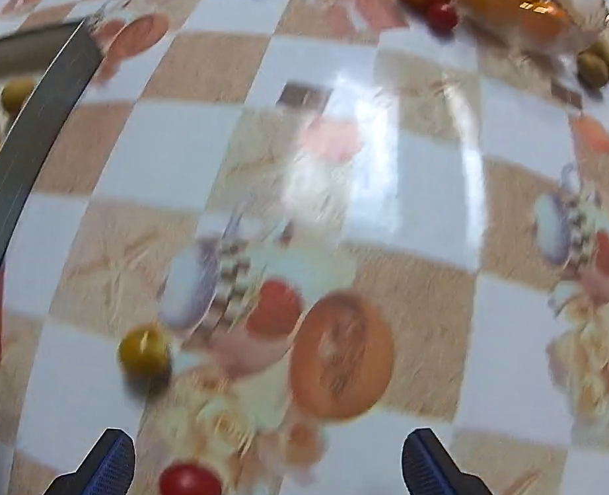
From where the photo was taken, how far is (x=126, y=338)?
14.6 cm

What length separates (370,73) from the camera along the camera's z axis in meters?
0.216

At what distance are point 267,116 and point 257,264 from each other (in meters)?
0.082

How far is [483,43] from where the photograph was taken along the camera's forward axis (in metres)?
0.233

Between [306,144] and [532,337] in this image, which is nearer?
[532,337]

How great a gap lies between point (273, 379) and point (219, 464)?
41 millimetres

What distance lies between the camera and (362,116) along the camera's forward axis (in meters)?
0.203

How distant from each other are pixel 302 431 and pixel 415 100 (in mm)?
176

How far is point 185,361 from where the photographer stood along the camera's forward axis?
0.513 ft

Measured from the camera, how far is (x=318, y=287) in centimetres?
16.8

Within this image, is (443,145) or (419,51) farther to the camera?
(419,51)

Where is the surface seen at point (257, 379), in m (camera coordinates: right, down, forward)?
(-0.018, 0.052, 0.153)

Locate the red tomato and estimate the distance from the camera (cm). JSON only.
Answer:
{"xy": [189, 489], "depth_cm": 12.1}

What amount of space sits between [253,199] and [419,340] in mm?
95

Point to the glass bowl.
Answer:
(574, 33)

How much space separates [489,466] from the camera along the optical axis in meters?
0.137

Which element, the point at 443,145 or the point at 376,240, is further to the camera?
the point at 443,145

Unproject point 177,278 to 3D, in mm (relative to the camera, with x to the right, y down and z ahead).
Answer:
(-55, 13, 170)

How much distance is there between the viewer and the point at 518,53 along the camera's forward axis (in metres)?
0.232

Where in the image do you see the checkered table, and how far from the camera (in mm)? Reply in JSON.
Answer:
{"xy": [409, 208], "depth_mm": 182}
